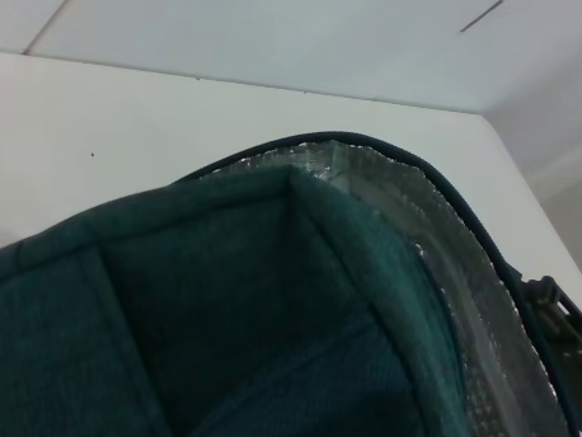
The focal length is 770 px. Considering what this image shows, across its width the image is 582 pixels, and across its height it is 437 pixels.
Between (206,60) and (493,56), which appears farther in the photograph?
(493,56)

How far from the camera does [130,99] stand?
48.4 cm

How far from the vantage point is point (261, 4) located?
1.628 ft

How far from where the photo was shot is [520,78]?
849 millimetres

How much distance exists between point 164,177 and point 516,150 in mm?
769

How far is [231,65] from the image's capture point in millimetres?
558

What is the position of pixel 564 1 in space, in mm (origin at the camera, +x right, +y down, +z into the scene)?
(241, -192, 703)

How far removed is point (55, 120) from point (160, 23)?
9.3 cm

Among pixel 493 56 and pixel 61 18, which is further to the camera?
pixel 493 56

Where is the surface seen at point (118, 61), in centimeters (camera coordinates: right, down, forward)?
(-11.0, -10.1, 48.8)

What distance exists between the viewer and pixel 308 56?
595mm

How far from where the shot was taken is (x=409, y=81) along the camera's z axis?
73.1 cm

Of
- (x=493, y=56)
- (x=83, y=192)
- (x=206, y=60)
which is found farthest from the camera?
(x=493, y=56)

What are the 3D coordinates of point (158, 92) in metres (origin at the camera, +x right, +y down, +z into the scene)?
(-0.088, -0.084, 0.509)

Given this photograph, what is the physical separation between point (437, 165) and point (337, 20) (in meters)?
0.26

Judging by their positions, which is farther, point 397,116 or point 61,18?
point 397,116

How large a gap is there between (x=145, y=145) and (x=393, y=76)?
30.7cm

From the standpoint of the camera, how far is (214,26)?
1.631 feet

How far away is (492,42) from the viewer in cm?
72.3

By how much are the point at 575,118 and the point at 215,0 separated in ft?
2.47

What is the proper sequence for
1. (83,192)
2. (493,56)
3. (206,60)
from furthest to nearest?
(493,56) → (206,60) → (83,192)

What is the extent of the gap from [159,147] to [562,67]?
557 millimetres

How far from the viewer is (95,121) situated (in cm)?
45.0
